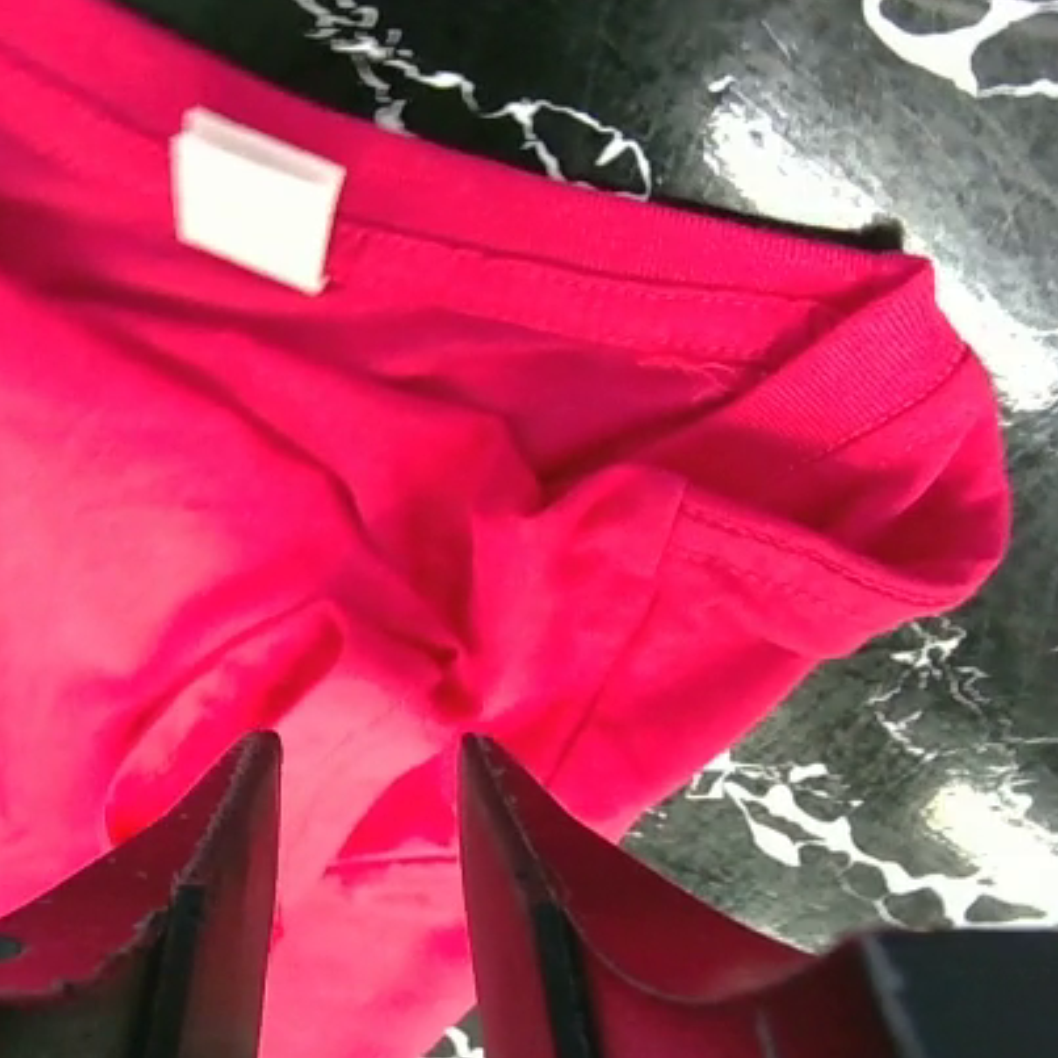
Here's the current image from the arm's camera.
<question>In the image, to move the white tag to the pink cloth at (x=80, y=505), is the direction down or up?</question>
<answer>Down</answer>
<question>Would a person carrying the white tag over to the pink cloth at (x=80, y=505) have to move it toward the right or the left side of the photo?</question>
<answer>Left</answer>
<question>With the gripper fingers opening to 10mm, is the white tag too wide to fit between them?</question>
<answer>Yes</answer>
